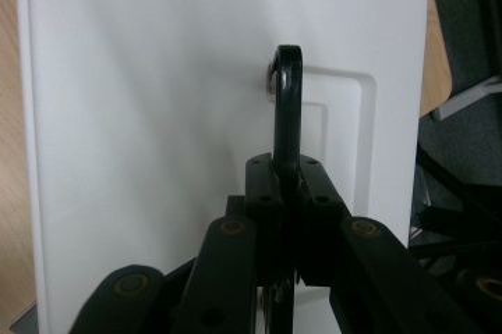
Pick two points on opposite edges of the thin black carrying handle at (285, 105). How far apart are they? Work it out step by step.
Physical size ≈ 4.3 cm
Edges: (285, 46), (285, 191)
Size in pixels = 191 - 46 = 145 px
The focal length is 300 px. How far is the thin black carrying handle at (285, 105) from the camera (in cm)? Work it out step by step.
Depth = focal length × physical size / size in pixels = 300 × 4.3 / 145 = 8.9 cm
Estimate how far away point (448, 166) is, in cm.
139.5
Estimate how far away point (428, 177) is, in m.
1.30
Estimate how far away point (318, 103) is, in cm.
20.2
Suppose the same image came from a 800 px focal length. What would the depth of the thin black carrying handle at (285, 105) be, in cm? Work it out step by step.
Depth = focal length × physical size / size in pixels = 800 × 4.3 / 145 = 23.7 cm
